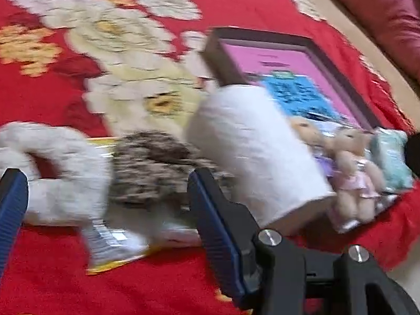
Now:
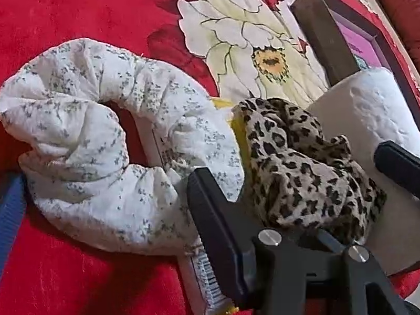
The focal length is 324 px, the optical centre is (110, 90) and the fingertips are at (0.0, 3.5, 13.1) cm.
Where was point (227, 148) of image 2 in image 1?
[99, 165]
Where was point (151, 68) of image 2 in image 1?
[48, 132]
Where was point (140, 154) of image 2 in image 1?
[50, 173]
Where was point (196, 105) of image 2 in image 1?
[77, 147]
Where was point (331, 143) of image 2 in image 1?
[173, 150]
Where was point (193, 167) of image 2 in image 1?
[75, 176]
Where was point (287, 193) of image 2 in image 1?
[124, 182]
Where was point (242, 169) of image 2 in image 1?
[111, 175]
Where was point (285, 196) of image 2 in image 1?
[122, 183]
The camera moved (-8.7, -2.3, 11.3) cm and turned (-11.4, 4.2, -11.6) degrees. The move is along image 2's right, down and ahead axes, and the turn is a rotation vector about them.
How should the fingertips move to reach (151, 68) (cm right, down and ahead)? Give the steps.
In image 1: (48, 132)
Lens distortion: small
Without the rotation = (48, 132) rotated by (11.4, -4.2, 11.6) degrees = (22, 52)
Disparity in x = 22 - 151 = -129 px
Pixels from centre = 22 - 110 = -88 px
Depth = (focal length · move right - pixels from centre · move ahead) / disparity = (324 · (-8.7) - (-88) · 11.3) / (-129) = (-2818.8 - (-994.4)) / (-129) = -1824.4 / (-129) = 14.1 cm
Right of the camera = (x - centre x) · depth / focal length = (151 - 110) · 14.1 / 324 = 1.8 cm
Down from the camera = (y - centre y) · depth / focal length = (68 - 90) · 14.1 / 324 = -1.0 cm
Offset = (right, down, depth) - fingertips = (1.8, -1.0, 14.1) - (0.0, 3.5, 13.1) = (1.8, -4.5, 1.0) cm
Between the fingers? no
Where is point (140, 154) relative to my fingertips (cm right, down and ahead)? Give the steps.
In image 1: (50, 173)
Lens distortion: small
Without the rotation = (50, 173) rotated by (11.4, -4.2, 11.6) degrees = (18, 92)
Disparity in x = 18 - 140 = -122 px
Pixels from centre = 18 - 110 = -92 px
Depth = (focal length · move right - pixels from centre · move ahead) / disparity = (324 · (-8.7) - (-92) · 11.3) / (-122) = (-2818.8 - (-1039.6)) / (-122) = -1779.2 / (-122) = 14.6 cm
Right of the camera = (x - centre x) · depth / focal length = (140 - 110) · 14.6 / 324 = 1.4 cm
Down from the camera = (y - centre y) · depth / focal length = (154 - 90) · 14.6 / 324 = 2.9 cm
Offset = (right, down, depth) - fingertips = (1.4, 2.9, 14.6) - (0.0, 3.5, 13.1) = (1.4, -0.6, 1.5) cm
Between the fingers? no
